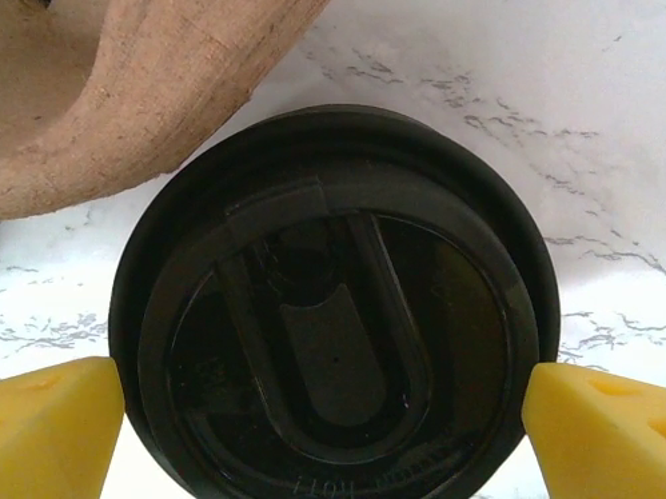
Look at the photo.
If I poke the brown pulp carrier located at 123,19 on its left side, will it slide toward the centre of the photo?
yes

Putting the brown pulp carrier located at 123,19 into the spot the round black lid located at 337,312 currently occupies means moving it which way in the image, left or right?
right

